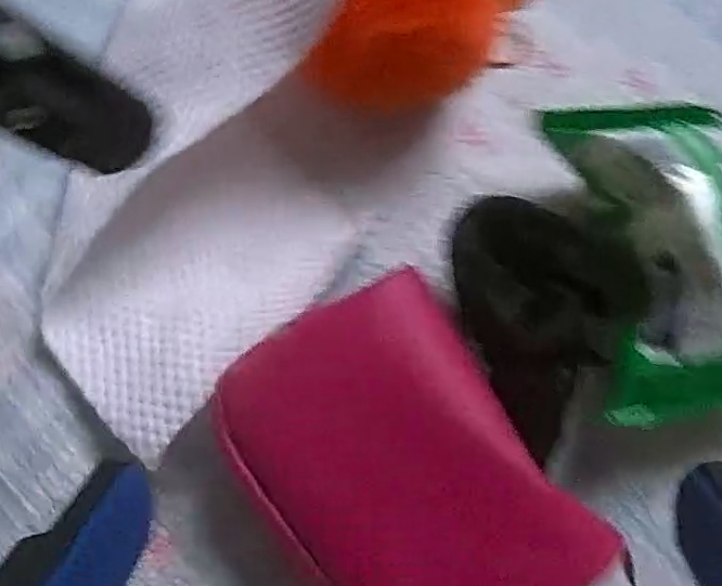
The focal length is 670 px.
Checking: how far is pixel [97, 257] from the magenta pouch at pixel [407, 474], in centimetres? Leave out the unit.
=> 11.1
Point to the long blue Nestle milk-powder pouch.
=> no long blue Nestle milk-powder pouch visible
